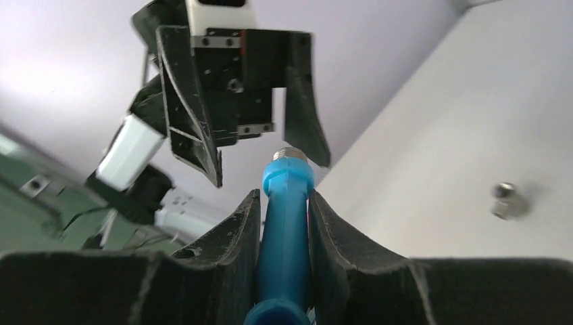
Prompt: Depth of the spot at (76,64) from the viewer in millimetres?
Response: About 684mm

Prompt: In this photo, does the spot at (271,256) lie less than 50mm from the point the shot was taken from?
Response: Nope

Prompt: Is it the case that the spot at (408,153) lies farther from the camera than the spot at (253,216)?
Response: Yep

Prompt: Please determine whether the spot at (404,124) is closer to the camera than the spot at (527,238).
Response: Nope

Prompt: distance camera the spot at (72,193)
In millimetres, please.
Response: About 755mm

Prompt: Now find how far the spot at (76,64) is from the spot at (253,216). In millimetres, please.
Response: About 797mm

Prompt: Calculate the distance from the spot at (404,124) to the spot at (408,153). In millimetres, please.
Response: About 103mm

